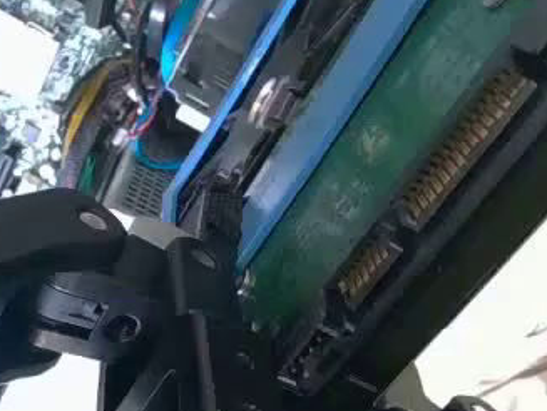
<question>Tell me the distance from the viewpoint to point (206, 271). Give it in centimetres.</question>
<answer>The camera is 11.4 centimetres from point (206, 271).</answer>
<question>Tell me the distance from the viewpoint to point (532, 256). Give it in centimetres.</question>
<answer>The camera is 52.5 centimetres from point (532, 256).</answer>
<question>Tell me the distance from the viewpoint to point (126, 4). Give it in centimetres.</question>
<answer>The camera is 40.2 centimetres from point (126, 4).</answer>
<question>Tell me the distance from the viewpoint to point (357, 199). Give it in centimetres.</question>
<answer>The camera is 11.8 centimetres from point (357, 199).</answer>
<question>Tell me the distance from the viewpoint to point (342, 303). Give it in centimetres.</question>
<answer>The camera is 11.2 centimetres from point (342, 303).</answer>
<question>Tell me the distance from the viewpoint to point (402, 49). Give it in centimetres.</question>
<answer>The camera is 12.7 centimetres from point (402, 49).</answer>
